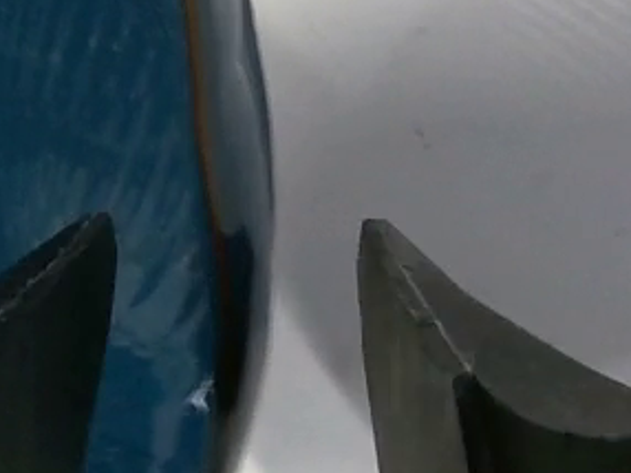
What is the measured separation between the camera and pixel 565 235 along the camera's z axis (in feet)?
0.73

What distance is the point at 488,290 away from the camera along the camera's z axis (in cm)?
23.8

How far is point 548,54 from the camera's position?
21.9 centimetres

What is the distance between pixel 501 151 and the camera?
230 millimetres

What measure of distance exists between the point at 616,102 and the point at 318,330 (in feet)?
0.38

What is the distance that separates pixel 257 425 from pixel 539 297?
4.62 inches

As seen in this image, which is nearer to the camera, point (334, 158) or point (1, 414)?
point (1, 414)

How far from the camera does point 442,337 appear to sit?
0.09 m

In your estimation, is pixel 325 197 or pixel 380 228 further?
pixel 325 197

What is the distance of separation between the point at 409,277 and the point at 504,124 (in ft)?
0.42

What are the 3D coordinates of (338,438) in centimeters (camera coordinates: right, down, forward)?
(0.7, 6.1, 27.7)

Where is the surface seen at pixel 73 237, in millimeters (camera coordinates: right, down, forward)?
(-37, 0, 130)

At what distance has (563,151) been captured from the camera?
0.719 ft

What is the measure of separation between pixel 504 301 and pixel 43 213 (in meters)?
0.12

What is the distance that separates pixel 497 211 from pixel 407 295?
0.432 feet

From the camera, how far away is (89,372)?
0.438ft

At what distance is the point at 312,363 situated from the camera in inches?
11.08

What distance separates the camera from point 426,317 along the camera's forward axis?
0.327 feet

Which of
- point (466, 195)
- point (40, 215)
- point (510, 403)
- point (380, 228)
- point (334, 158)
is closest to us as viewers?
point (510, 403)

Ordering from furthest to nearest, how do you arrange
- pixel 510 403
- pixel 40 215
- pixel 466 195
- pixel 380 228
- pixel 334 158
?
pixel 334 158 > pixel 466 195 > pixel 40 215 > pixel 380 228 > pixel 510 403

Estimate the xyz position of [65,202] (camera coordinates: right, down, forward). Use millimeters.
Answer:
(-55, -8, 188)

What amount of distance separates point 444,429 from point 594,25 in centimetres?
15.7

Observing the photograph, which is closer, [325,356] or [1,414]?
[1,414]
